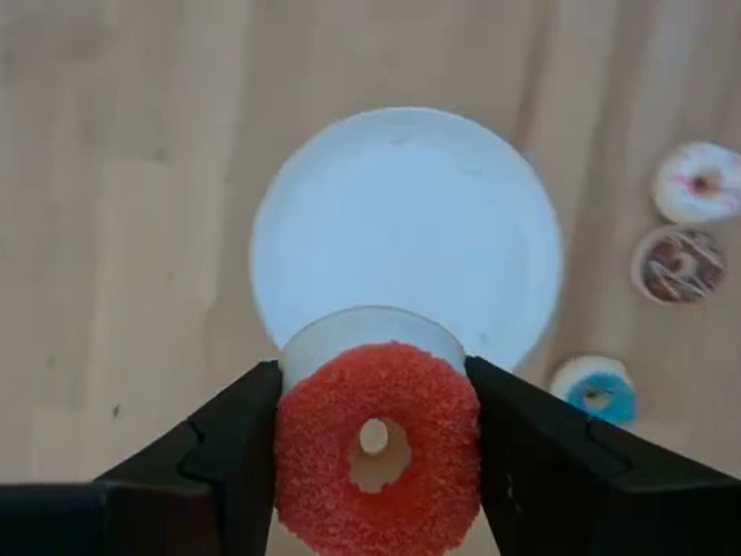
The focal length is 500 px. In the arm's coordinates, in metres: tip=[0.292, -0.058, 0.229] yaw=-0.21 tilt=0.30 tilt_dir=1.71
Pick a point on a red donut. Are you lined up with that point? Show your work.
Red donut: at (378, 445)
Where the gripper would land: (365, 370)
Offset right in the picture ≈ 0.003 m
Offset up in the picture ≈ -0.010 m
Picture right, in the arm's axes = (cos(yaw), sin(yaw)) = (cos(-0.21), sin(-0.21)) = (0.978, -0.208)
Picture up, in the arm's axes = (-sin(yaw), cos(yaw)) = (0.208, 0.978)
Move = offset right × picture right + offset up × picture up = 0.003 × (0.978, -0.208) + (-0.010) × (0.208, 0.978) = (0.001, -0.010) m
New position = tip + move = (0.292, -0.058) + (0.001, -0.010) = (0.293, -0.068) m
Distance to move = √(0.001² + (-0.010)²) = 0.010 m
Lined up (within 0.02 m)? 0.010 < 0.02, so yes
